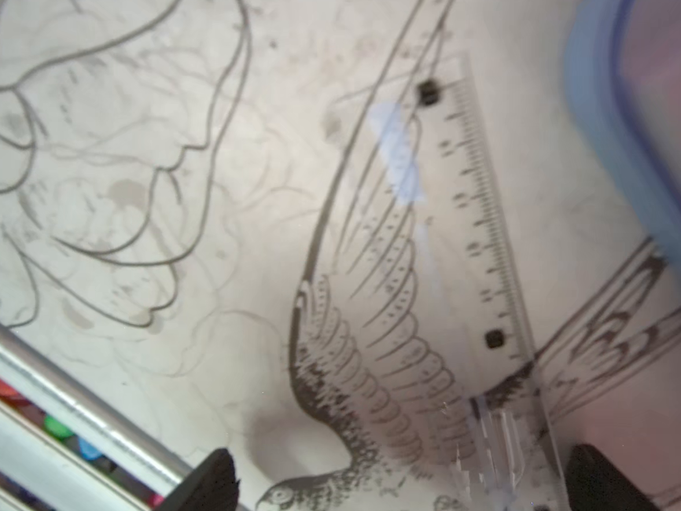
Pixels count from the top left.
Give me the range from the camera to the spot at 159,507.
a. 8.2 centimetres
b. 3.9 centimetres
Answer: a.
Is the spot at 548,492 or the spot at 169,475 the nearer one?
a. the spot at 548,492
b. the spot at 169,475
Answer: a.
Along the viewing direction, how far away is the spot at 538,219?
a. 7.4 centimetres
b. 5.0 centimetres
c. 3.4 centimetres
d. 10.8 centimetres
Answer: a.
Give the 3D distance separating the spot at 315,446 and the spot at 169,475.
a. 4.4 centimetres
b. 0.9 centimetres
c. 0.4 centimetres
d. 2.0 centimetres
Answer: a.
